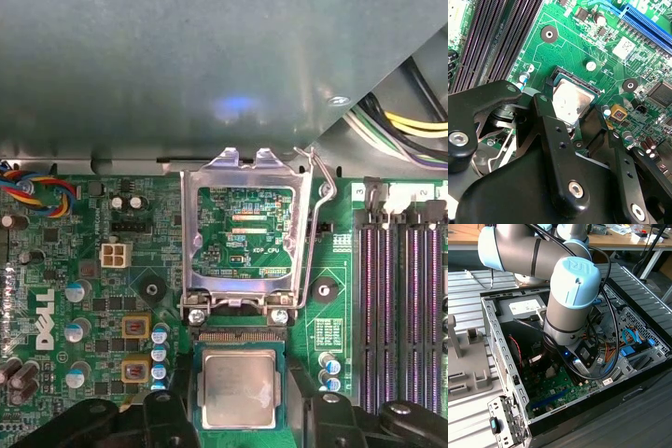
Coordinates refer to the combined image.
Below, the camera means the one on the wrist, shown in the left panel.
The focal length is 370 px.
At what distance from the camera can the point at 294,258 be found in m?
0.15

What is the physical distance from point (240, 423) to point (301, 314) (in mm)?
52

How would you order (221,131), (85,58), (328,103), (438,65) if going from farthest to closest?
(438,65) > (221,131) > (328,103) > (85,58)

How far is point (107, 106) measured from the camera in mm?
98

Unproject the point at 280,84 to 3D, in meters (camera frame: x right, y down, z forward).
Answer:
(0.013, -0.031, 0.083)

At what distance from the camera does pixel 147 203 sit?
157mm

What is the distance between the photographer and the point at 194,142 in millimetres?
136

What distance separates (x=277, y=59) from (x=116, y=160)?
0.11 metres

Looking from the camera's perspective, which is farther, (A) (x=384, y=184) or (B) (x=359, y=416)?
(A) (x=384, y=184)

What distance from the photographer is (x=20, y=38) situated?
6.3 centimetres

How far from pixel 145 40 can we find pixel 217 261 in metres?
0.11

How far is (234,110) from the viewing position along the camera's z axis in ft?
0.33

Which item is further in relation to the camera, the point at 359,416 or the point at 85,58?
the point at 359,416

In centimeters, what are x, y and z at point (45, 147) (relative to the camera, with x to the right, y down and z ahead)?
(-7.0, -3.0, 14.3)

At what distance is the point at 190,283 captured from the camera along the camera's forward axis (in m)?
0.15

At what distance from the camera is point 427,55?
17.7 centimetres

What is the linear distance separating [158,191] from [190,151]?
0.90 inches
